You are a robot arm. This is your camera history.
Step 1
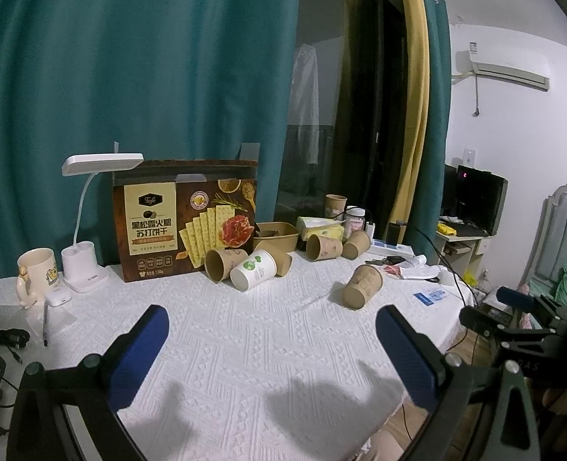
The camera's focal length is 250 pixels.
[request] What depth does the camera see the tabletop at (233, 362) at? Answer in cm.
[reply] 32.2
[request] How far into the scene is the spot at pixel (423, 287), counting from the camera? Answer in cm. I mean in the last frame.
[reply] 57.3
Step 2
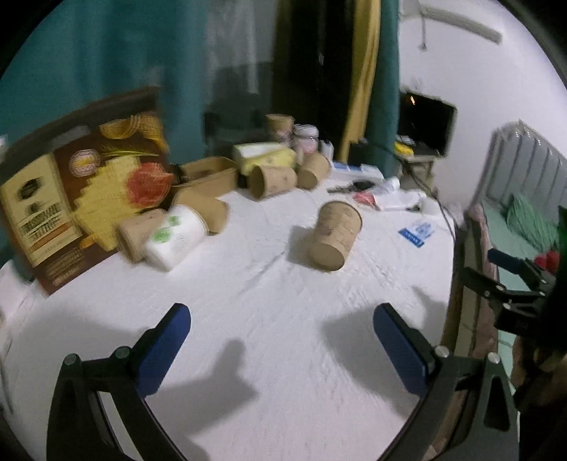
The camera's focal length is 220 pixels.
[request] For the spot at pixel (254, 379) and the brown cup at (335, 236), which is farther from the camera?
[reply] brown cup at (335, 236)
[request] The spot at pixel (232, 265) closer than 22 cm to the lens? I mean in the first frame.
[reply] no
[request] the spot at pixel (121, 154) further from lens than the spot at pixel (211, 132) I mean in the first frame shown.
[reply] no
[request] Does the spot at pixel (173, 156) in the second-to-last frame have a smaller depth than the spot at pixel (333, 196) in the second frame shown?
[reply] no
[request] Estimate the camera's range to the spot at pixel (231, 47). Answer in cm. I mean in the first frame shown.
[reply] 51.4
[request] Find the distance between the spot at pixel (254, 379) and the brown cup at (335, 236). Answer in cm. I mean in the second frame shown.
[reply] 19.6
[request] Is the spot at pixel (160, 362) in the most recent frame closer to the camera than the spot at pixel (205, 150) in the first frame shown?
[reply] yes
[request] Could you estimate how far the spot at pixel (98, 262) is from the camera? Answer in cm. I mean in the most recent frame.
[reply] 28.6
